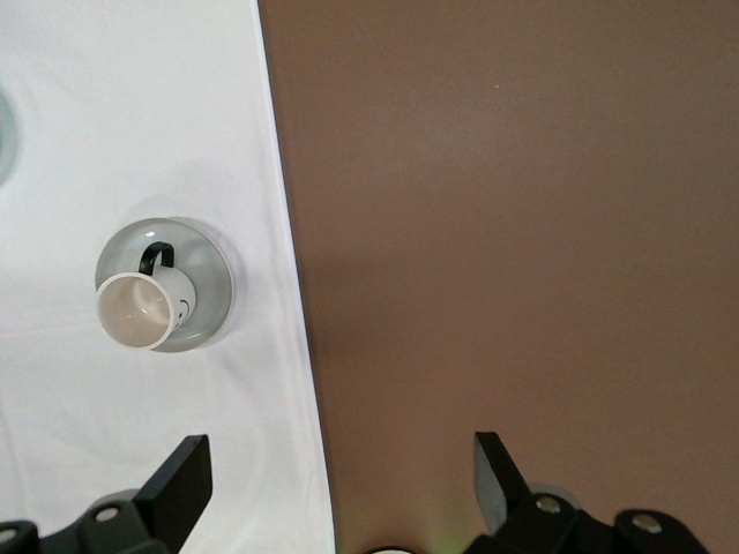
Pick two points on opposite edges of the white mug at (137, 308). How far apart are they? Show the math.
True span: about 11.2 cm
Edge pixels: (108, 332), (183, 273)
Span in the image = sqrt((183 - 108)^2 + (332 - 273)^2) = 95 px
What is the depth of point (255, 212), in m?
0.591
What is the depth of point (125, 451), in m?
0.660
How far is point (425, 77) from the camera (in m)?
0.557
